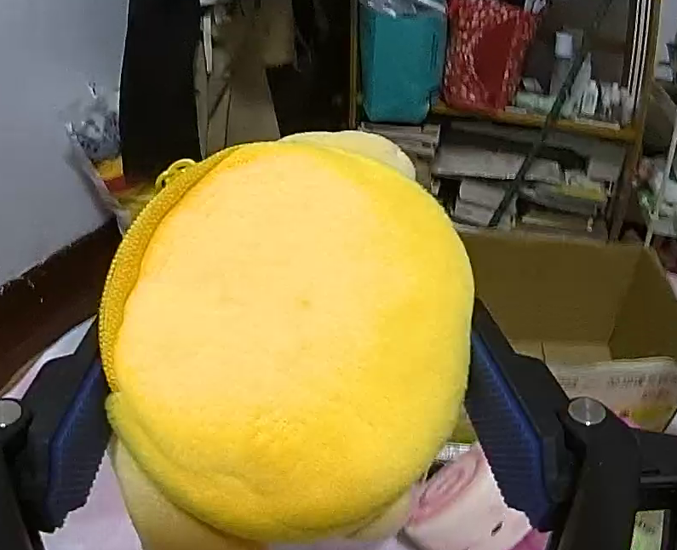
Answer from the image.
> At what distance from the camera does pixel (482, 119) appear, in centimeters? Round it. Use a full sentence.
The camera sees pixel (482, 119) at a depth of 115 centimeters.
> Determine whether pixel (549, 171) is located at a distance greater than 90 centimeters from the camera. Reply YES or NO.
YES
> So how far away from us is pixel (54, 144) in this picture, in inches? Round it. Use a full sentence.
The camera sees pixel (54, 144) at a depth of 42 inches.
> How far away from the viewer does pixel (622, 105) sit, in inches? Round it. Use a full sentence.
From the lens, pixel (622, 105) is about 41 inches away.
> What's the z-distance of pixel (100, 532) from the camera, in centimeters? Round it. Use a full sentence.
Looking through the camera, pixel (100, 532) is about 29 centimeters away.
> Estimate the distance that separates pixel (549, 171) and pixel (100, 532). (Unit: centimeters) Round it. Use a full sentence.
The direct distance between pixel (549, 171) and pixel (100, 532) works out to 117 centimeters.
